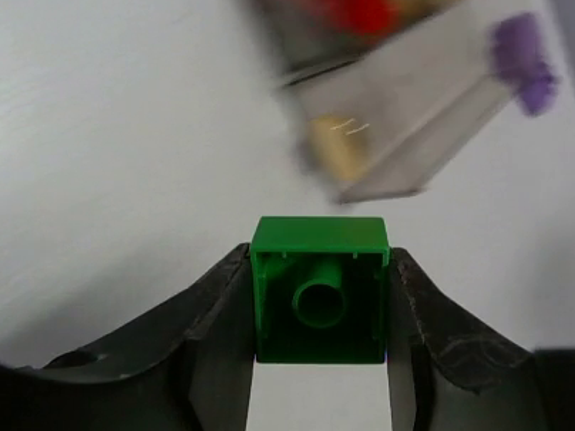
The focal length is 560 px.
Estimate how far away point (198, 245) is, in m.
0.28
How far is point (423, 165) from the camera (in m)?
0.42
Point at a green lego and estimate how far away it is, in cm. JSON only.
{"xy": [319, 269], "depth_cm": 13.0}
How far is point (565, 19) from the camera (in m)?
0.66
